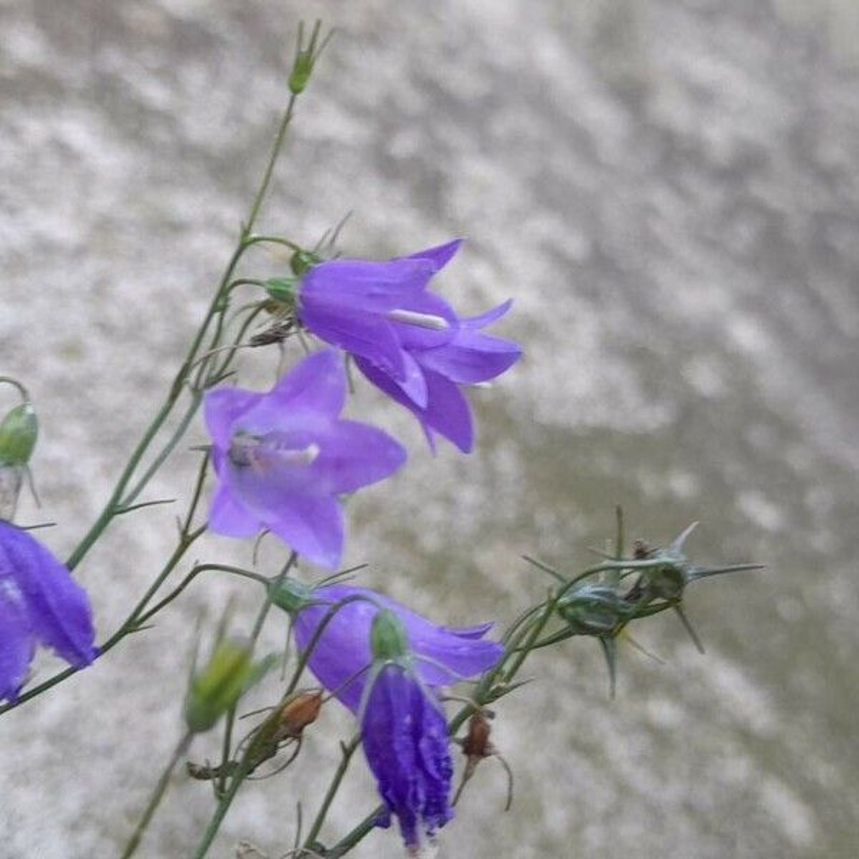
[request] width check, the drooping purple bloom seen at (x=407, y=334) vs 0.038 meters: is it wider
[reply] no
[request] How long is the purple flower with pointed lobes seen at (x=404, y=735) please? (in m) Reply in plain English.
[reply] Roughly 0.022 meters.
[request] Find the depth of the drooping purple bloom seen at (x=407, y=334). (in m) Reply in plain English.
[reply] Somewhere near 0.186 meters.
[request] Tell me how far into the scene the purple flower with pointed lobes seen at (x=404, y=735) sits, measured from the camera. (in m) Reply in plain English.
[reply] It's roughly 0.169 meters from the lens.
